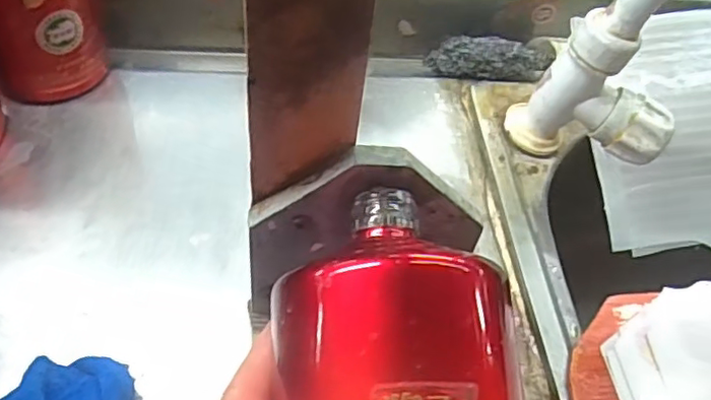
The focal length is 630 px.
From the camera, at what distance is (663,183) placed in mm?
439

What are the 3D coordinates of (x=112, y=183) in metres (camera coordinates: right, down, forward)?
(-0.145, -0.010, 0.371)

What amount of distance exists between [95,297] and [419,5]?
0.962 ft

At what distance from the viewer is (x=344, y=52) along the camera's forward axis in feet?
0.656

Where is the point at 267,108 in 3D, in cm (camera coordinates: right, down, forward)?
(-3.0, -3.2, 21.7)

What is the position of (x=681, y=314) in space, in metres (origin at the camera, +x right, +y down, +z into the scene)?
(0.174, 0.061, 0.338)

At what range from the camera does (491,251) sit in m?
0.371

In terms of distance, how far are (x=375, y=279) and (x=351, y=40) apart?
0.259 ft

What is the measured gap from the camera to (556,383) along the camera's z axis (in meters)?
0.320

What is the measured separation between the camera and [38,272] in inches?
13.05

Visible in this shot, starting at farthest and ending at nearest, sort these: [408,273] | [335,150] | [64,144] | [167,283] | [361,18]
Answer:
[64,144] → [167,283] → [335,150] → [408,273] → [361,18]

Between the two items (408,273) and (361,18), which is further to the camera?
(408,273)

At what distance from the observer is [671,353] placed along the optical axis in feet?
1.062

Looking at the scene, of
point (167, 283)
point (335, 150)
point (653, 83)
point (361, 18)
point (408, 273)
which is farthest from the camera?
point (653, 83)

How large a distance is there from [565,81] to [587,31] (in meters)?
0.033

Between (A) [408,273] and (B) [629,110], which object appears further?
(B) [629,110]

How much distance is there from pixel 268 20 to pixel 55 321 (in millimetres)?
214

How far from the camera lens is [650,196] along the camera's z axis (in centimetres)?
43.5

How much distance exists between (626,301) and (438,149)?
0.146 m

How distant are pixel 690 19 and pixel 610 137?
0.161 m

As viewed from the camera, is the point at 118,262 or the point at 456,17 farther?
the point at 456,17

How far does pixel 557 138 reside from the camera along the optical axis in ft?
1.364

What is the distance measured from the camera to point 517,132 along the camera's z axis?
407 millimetres
